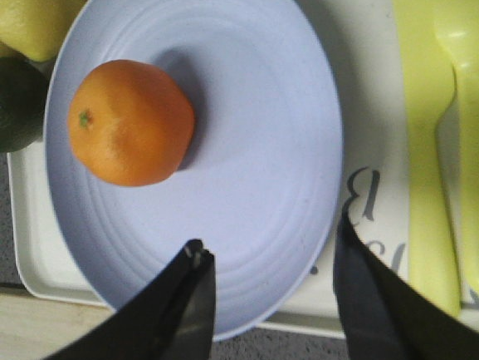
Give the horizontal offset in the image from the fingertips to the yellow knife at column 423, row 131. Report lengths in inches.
Right 2.8 inches
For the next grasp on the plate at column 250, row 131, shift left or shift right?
Left
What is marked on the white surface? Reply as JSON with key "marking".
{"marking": "dark lettering"}
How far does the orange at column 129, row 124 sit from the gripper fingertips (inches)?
Approximately 4.9 inches
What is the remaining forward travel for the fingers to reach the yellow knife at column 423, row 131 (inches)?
Approximately 3.4 inches
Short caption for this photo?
An orange on a pale blue plate
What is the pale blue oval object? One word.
Plate
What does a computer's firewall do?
Blocks unwanted network traffic
